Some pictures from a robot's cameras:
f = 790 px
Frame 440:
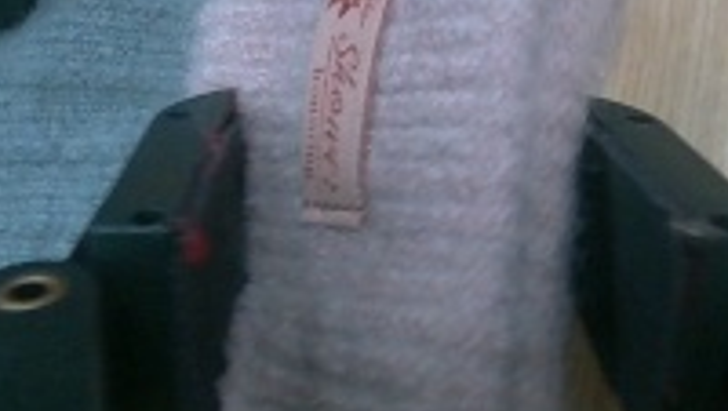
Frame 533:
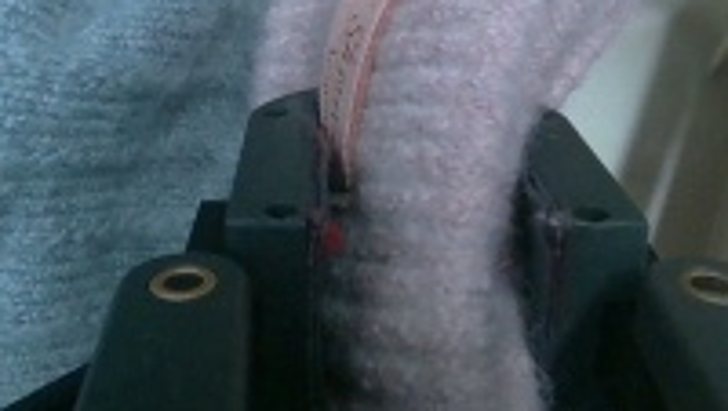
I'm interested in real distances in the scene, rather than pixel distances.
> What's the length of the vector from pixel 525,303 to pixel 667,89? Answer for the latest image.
0.134 meters
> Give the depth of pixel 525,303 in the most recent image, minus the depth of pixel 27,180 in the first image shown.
-0.047 meters
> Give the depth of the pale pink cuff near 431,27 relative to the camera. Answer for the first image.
0.093 meters
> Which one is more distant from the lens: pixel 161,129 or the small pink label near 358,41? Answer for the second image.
pixel 161,129
